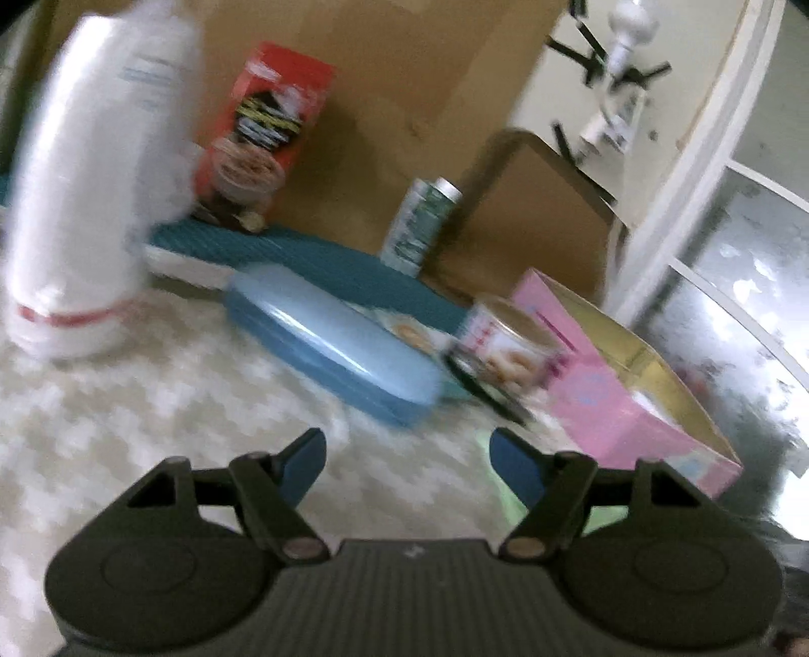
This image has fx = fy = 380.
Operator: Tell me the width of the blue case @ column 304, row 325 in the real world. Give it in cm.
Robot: 4.7 centimeters
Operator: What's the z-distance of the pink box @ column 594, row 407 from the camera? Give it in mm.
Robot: 298 millimeters
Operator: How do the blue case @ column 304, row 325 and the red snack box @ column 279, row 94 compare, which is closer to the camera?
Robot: the blue case
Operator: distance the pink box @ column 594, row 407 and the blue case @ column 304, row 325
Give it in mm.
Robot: 245 millimeters
